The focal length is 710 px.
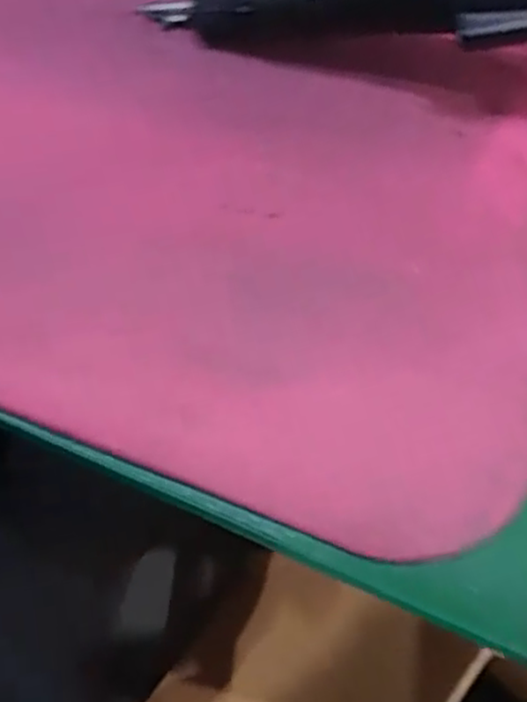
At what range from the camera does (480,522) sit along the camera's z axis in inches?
11.00

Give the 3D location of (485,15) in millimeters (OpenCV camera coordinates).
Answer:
(89, -137, 289)

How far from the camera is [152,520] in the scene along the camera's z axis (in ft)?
1.551

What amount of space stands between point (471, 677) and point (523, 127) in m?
0.380

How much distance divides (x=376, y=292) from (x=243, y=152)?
9.0cm

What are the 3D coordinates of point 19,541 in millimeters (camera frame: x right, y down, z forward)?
(-154, 118, 445)

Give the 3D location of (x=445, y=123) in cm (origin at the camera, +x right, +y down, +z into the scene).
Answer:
(8.5, -10.8, 33.6)

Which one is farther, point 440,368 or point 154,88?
point 154,88

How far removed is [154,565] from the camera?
102.0cm

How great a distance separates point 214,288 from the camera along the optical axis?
30.3 cm

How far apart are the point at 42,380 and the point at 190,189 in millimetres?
107

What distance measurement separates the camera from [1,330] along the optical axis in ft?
0.943

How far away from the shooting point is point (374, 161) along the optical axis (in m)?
0.321

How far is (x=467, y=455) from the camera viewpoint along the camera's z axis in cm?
28.2

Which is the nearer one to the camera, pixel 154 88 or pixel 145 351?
pixel 145 351

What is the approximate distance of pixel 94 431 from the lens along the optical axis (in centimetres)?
27.9

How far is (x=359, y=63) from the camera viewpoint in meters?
0.347

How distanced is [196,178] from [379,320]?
0.105m

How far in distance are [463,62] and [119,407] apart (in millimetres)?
233

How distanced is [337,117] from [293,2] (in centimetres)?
5.3
